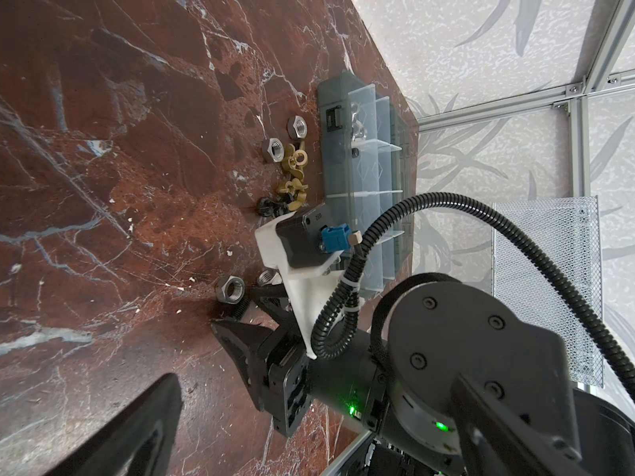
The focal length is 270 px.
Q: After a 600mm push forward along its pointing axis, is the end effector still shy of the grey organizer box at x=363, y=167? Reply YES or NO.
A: NO
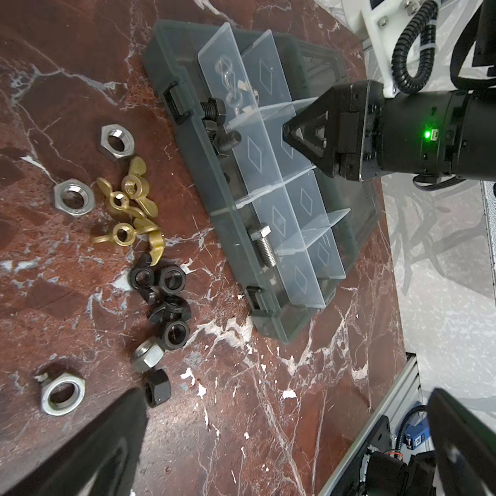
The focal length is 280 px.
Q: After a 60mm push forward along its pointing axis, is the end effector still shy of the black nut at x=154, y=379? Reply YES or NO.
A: YES
